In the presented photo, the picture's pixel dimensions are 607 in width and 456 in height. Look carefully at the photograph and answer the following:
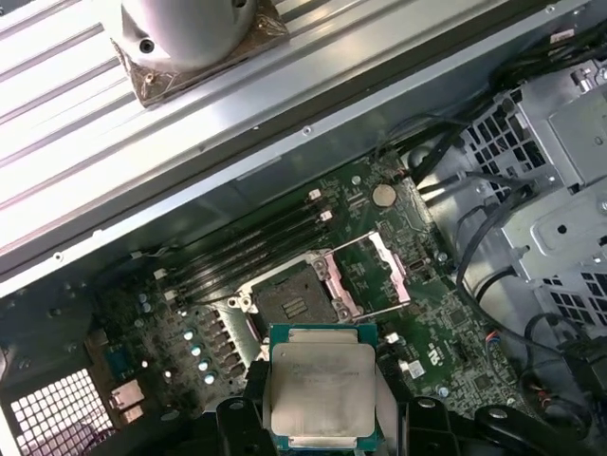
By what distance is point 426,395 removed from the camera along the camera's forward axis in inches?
12.59

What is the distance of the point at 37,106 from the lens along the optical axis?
0.372m

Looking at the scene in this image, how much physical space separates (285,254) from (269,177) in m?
0.088

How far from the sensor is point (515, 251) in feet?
0.810

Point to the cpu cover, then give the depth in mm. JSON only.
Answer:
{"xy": [375, 275], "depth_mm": 328}

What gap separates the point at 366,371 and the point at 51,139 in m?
0.378

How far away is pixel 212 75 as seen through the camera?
1.201 feet

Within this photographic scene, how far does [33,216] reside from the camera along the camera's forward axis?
1.180 ft

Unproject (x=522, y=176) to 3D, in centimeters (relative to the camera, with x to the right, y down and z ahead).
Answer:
(17.1, -4.3, 29.0)

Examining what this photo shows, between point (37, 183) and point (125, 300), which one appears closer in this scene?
point (125, 300)

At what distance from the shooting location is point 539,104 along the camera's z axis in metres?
0.255

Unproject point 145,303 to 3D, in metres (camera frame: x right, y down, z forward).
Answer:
(-0.134, 0.061, 0.323)

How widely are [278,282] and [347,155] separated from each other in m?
0.123

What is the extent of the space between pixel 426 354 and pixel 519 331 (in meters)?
0.091

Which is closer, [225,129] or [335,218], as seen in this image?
[335,218]

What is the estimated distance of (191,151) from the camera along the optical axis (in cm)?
36.2

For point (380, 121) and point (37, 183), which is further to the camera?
point (37, 183)

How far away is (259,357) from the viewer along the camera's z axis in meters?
0.322
